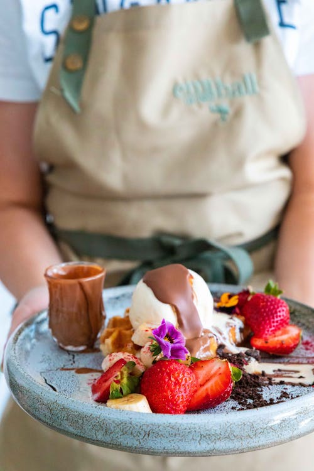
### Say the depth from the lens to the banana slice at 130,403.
roughly 53.1 cm

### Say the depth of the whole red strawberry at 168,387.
roughly 53.6 cm

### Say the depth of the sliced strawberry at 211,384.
roughly 55.2 cm

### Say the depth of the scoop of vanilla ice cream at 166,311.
roughly 59.5 cm

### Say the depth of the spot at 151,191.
roughly 76.1 cm

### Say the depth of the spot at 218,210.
roughly 76.7 cm

